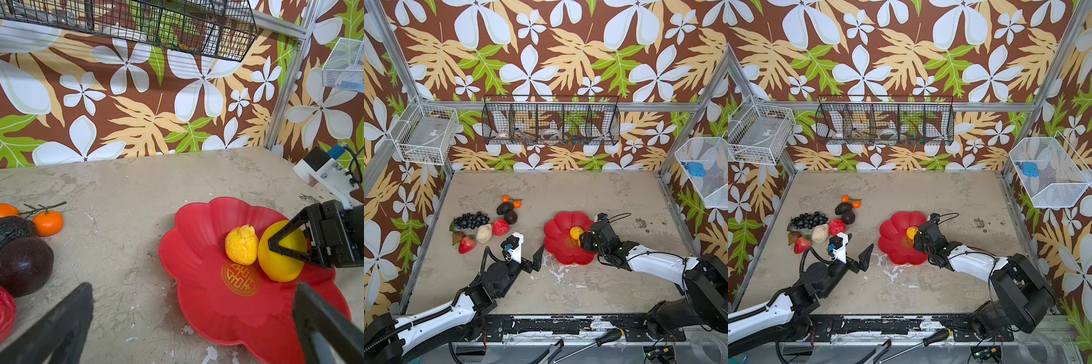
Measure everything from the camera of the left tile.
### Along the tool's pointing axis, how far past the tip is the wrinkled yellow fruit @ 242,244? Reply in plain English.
Still 181 mm.

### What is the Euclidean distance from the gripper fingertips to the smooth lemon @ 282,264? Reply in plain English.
My estimate: 242 mm.

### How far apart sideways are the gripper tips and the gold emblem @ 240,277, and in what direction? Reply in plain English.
Maybe 77 mm to the right.

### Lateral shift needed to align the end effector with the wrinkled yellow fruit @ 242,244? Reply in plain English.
From here, 80 mm to the right.

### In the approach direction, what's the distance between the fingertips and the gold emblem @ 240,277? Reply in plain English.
157 mm along the approach axis.

